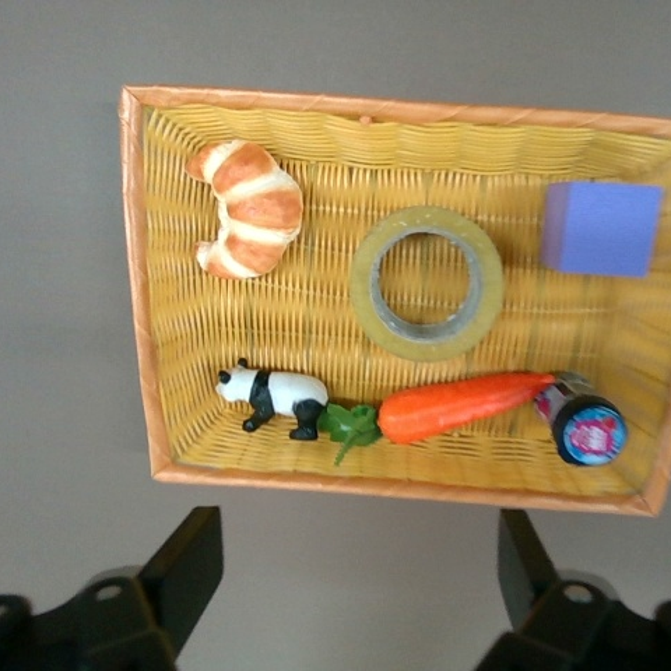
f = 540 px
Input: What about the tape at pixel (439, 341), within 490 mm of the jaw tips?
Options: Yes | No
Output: Yes
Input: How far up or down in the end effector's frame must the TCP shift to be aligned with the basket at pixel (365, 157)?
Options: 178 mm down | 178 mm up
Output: 178 mm up
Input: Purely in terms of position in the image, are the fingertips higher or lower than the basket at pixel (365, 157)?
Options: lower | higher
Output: lower
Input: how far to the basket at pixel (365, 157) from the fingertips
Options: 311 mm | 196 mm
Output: 311 mm
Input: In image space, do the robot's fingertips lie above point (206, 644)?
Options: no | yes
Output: yes
